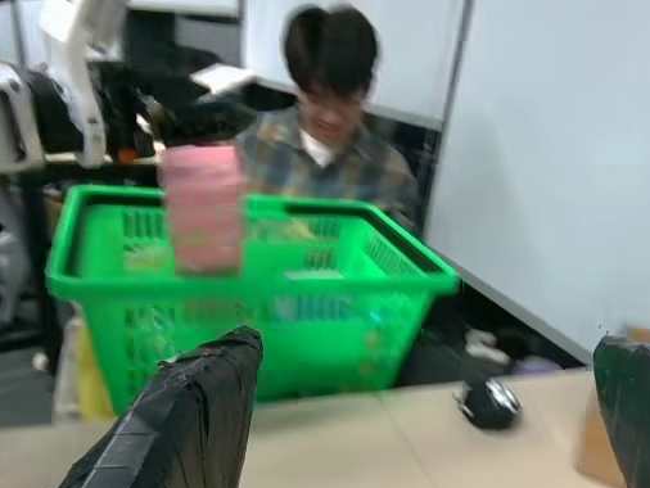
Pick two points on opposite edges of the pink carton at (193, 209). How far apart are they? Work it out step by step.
Actual size ≈ 6.4 cm
Edges: (167, 211), (240, 208)
Size in the image = √((240 - 167)² + (211 - 208)²) = 73 px
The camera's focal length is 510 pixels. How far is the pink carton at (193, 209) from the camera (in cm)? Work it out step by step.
Distance from the camera = focal length × actual size / size in the image = 510 × 6.4 / 73 = 44.7 cm
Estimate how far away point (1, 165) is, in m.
0.287
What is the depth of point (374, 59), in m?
1.019
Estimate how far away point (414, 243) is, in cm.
67.8
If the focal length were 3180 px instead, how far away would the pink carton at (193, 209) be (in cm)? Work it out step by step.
Distance from the camera = focal length × actual size / size in the image = 3180 × 6.4 / 73 = 278.8 cm
